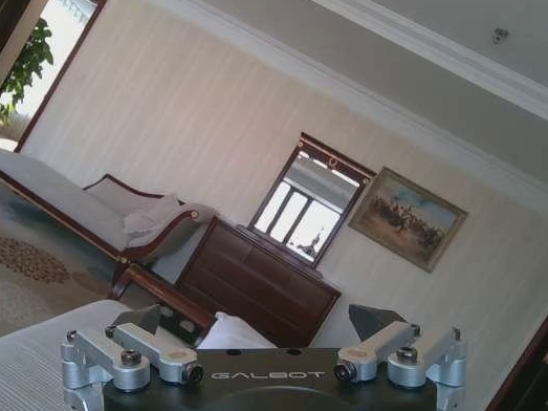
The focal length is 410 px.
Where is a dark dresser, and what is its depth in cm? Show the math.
Position in the image: (237, 275)
Opposite edges: (196, 250), (319, 323)
Span in the image = √((319 − 196)² + (323 − 250)²) = 143 px
Real span ≈ 111.9 cm
Depth = focal length × real span ÷ span in the image = 410 × 111.9 ÷ 143 = 320.8 cm
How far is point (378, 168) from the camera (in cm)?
361.4
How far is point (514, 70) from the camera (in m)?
2.492
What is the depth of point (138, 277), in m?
1.852
